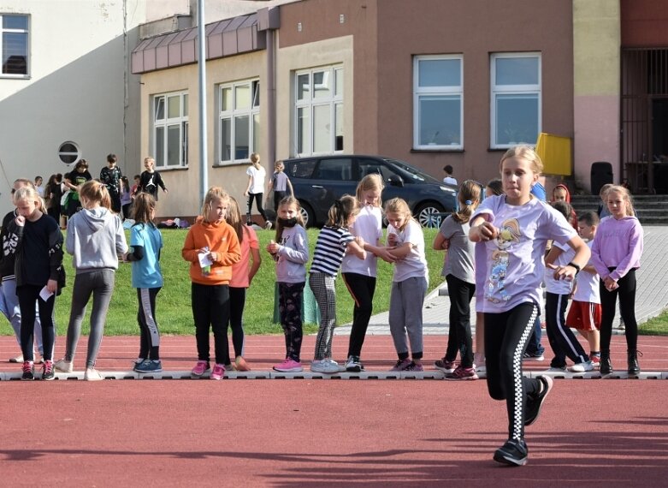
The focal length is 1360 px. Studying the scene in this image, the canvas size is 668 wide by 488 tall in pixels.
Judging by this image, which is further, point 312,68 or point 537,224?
point 312,68

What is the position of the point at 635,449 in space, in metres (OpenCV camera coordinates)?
(1.82, 1.23, 8.21)

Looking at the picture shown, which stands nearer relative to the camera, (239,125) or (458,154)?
(458,154)

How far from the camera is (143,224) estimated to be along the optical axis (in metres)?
12.8

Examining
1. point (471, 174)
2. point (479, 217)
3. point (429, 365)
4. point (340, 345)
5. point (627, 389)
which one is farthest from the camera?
point (471, 174)

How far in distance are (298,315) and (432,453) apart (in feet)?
15.8

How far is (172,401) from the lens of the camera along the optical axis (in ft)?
35.0

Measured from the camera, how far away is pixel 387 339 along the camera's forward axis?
17.5 metres

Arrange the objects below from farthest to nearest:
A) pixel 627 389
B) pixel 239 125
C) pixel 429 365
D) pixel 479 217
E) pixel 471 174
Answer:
pixel 239 125 > pixel 471 174 > pixel 429 365 > pixel 627 389 > pixel 479 217

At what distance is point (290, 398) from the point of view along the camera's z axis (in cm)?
1089

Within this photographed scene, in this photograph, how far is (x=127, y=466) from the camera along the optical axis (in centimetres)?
756

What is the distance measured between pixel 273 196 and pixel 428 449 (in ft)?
73.4

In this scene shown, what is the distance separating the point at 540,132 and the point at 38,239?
22.4 meters

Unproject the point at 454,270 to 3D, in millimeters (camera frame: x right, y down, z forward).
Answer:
(1102, 238, 12461)

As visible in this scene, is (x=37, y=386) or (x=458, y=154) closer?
(x=37, y=386)

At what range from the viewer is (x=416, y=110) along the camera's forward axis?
34.2 m

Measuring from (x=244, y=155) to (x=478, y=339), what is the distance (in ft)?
89.6

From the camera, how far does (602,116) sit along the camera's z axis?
32438 mm

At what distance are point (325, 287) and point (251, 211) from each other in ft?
76.1

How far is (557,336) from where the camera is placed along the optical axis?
42.1 ft

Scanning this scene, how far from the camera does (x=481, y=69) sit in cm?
3319

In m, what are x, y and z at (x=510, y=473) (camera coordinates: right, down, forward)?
(0.95, 1.24, 7.36)

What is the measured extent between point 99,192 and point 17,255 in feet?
3.08
